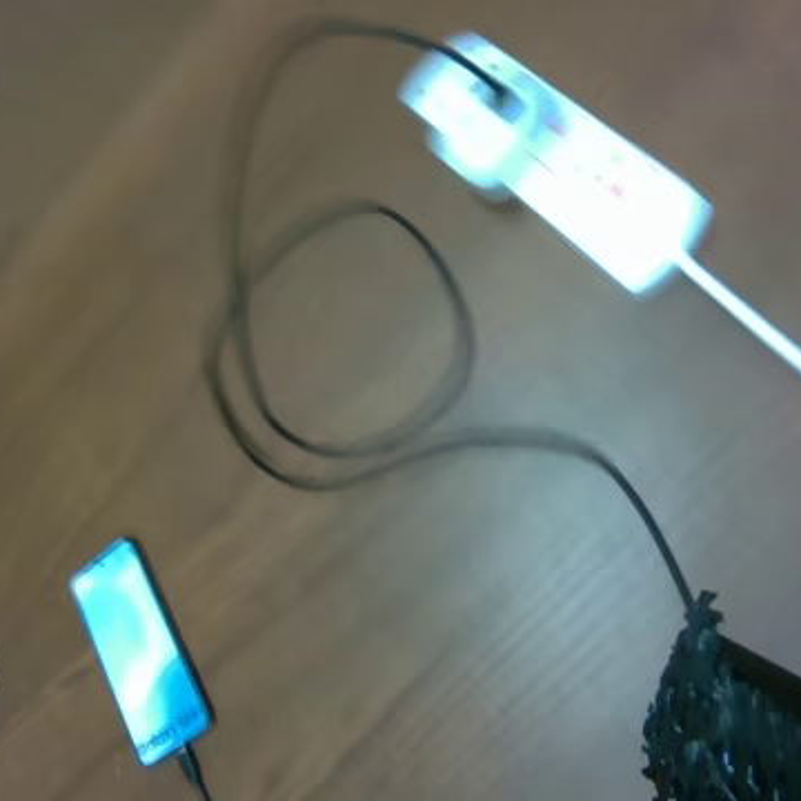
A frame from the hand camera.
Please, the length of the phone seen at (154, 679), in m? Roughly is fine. It's 0.16 metres long.
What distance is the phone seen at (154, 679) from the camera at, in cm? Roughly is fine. Maybe 54 centimetres.
